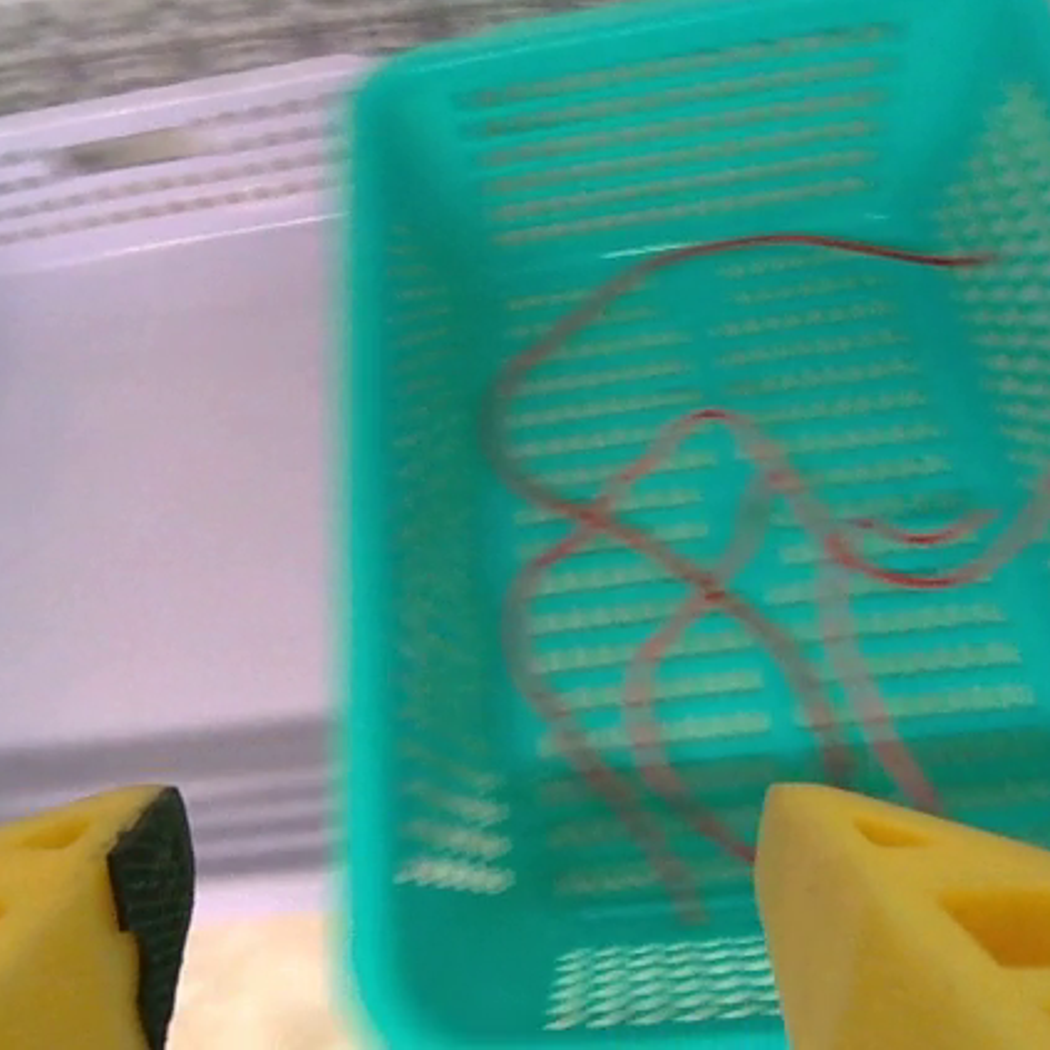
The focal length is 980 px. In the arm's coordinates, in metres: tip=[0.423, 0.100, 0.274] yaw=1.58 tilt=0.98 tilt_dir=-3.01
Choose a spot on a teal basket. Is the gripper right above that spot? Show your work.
Teal basket: at (917, 105)
Spot straight below the gripper: (605, 960)
Gap right in the image ~ 0.148 m
Gap up in the image ~ 0.303 m
Image right, in the arm's axes = (cos(yaw), sin(yaw)) = (cos(1.58), sin(1.58)) = (-0.009, 1.000)
Image up, in the arm's axes = (-sin(yaw), cos(yaw)) = (-1.000, -0.009)
Move = gap right * image right + gap up * image up = 0.148 * (-0.009, 1.000) + 0.303 * (-1.000, -0.009) = (-0.304, 0.145) m
Goal = tip + move = (0.423, 0.100) + (-0.304, 0.145) = (0.119, 0.245) m
Length of the move = sqrt((-0.304)**2 + 0.145**2) = 0.337 m
Lined up (within 0.02 m)? 0.337 >= 0.02, so no
